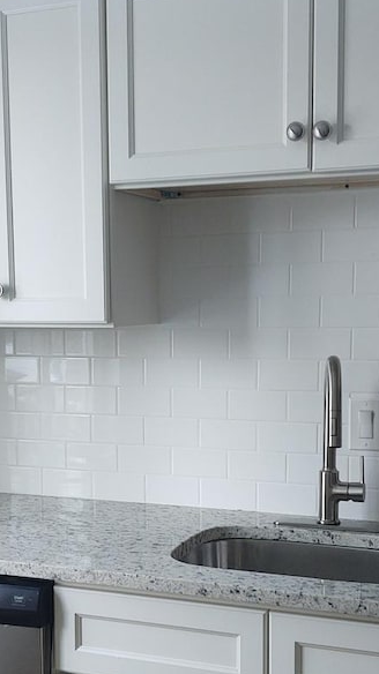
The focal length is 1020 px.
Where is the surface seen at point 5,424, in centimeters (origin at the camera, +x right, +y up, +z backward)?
(-52, -25, -287)

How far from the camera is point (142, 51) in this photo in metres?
2.34

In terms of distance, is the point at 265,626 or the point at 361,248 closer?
the point at 265,626

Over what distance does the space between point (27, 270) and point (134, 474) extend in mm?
641

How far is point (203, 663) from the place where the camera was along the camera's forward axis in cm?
198

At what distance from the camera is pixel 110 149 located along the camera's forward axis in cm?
237

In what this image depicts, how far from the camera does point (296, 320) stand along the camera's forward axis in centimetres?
255

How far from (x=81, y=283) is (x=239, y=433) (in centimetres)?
58

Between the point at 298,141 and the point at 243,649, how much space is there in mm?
1057

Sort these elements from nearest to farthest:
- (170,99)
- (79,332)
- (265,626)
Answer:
(265,626) → (170,99) → (79,332)

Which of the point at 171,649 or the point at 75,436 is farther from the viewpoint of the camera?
the point at 75,436

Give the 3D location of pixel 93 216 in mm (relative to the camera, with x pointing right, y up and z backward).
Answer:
(-223, 276, -2378)

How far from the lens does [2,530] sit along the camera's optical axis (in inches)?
93.7

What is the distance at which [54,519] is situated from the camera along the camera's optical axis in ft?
8.21

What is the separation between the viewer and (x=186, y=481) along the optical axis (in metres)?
2.66

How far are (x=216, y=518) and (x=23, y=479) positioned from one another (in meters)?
0.64

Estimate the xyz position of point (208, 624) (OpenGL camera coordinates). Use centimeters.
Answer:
(4, -57, -196)

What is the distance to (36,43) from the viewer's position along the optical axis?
7.97 ft

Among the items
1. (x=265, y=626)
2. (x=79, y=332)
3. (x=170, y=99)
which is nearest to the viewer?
(x=265, y=626)

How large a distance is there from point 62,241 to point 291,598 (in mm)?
1014

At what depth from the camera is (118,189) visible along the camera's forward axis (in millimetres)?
2406

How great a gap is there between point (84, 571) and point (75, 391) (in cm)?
83

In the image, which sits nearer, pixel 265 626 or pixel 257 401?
pixel 265 626
